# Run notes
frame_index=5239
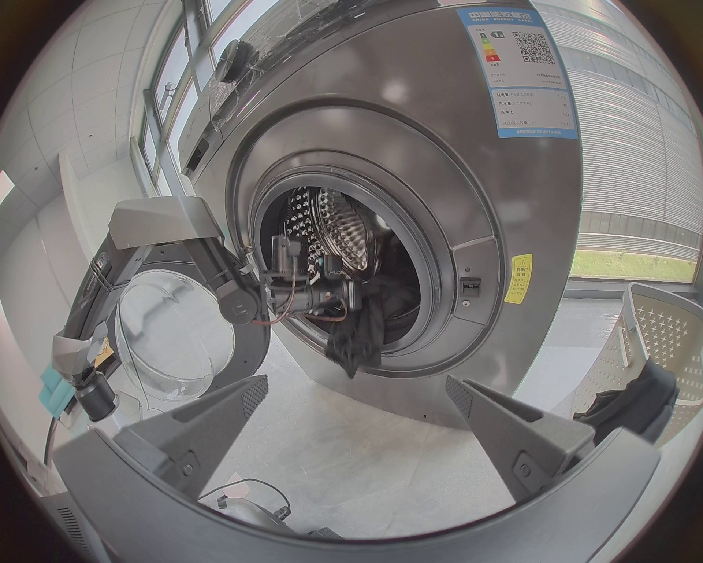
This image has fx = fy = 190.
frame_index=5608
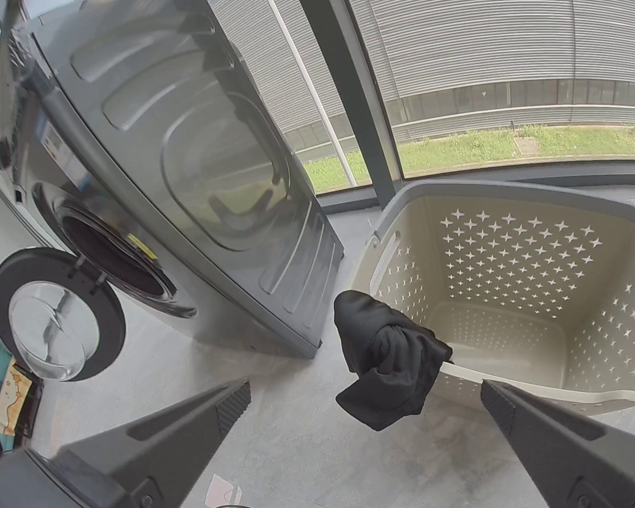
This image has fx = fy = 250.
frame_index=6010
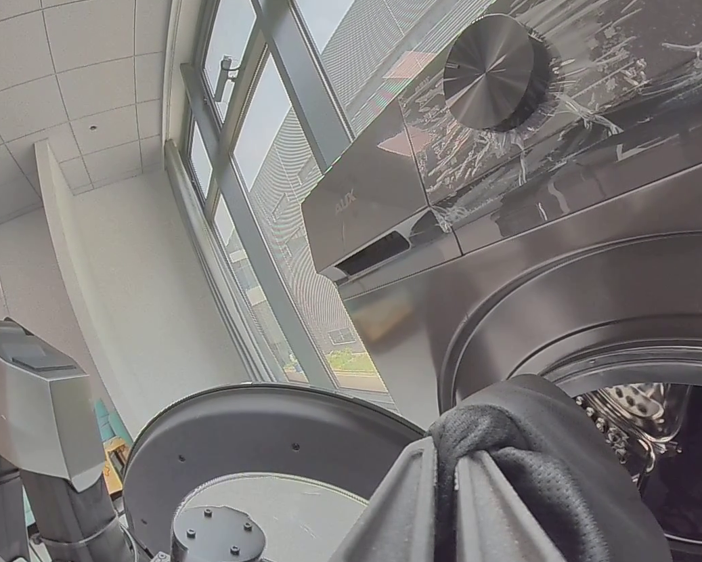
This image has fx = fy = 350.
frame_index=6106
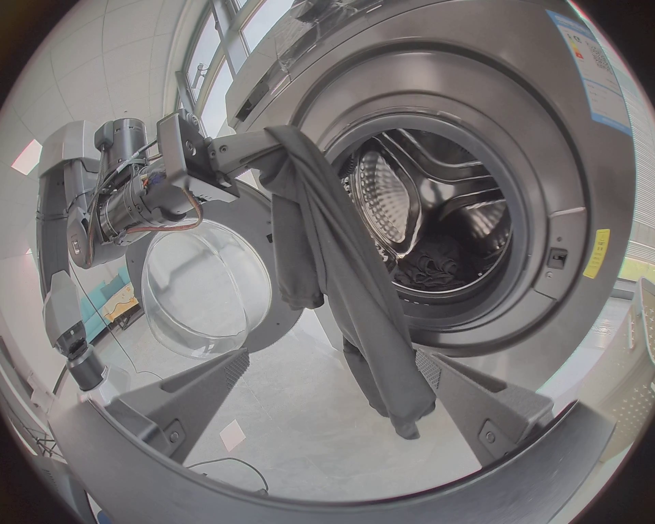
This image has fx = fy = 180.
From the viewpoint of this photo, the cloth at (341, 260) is 145 mm away.
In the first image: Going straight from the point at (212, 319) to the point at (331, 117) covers 397 mm.
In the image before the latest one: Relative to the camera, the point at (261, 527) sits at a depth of 305 mm.
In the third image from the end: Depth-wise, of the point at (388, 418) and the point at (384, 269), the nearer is the point at (388, 418).
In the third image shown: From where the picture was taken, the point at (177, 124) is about 3369 mm away.
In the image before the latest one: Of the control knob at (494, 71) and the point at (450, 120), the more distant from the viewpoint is the point at (450, 120).
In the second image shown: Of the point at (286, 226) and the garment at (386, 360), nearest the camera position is the garment at (386, 360).
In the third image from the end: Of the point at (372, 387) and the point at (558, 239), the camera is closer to the point at (372, 387).
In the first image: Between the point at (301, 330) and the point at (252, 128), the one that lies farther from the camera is the point at (301, 330).
